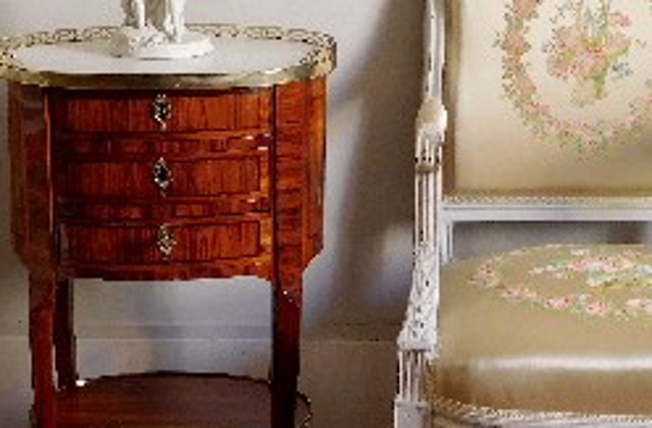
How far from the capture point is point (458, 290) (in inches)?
87.5

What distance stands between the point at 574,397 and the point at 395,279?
0.77 m

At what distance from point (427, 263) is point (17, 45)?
70 cm

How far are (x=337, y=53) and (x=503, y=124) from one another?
1.03 ft

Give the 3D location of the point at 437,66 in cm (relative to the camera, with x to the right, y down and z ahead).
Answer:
(17, -23, 252)

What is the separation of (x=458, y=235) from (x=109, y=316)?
62 centimetres

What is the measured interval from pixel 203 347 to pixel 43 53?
695 mm

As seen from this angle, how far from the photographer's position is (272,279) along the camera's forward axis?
222 cm

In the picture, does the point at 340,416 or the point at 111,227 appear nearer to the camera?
the point at 111,227

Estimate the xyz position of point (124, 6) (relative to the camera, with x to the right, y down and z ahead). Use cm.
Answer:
(-29, -30, 226)

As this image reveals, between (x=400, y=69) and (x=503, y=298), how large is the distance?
62 cm

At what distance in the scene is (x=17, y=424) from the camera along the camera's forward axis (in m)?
2.75

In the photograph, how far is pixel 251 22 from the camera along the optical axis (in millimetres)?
2623

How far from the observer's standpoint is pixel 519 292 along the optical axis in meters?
2.16

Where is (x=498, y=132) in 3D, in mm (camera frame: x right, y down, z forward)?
(266, -126, 2499)

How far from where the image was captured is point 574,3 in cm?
250

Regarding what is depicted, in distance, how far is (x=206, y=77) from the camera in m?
2.09

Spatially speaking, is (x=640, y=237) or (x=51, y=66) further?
(x=640, y=237)

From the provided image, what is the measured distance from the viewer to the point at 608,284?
7.17ft

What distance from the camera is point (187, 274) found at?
7.08 feet
